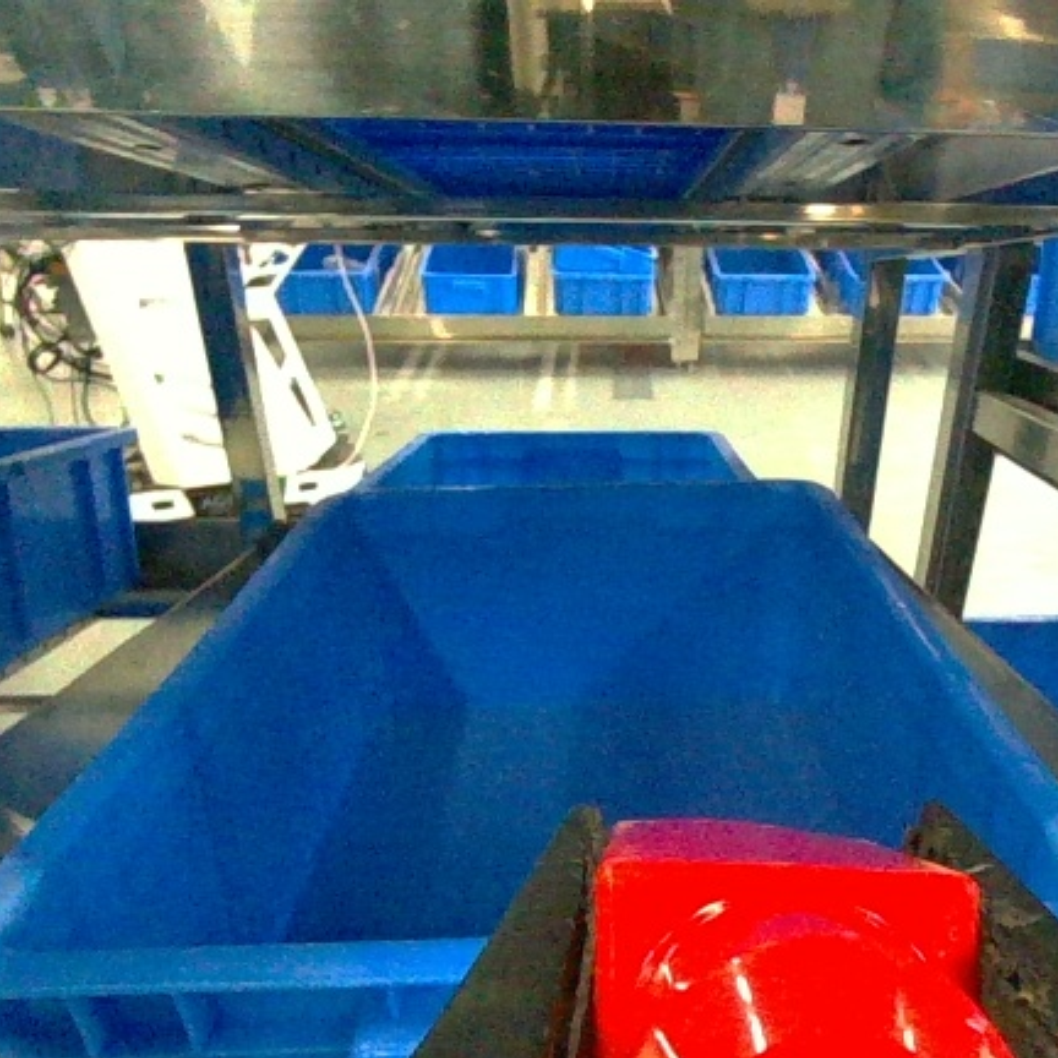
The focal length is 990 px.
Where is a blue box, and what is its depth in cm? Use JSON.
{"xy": [204, 978], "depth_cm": 24.5}
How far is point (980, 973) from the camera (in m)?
0.07
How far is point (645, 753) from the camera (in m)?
0.66
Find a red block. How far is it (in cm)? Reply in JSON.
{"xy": [792, 1022], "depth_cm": 6.6}
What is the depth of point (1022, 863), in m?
0.32
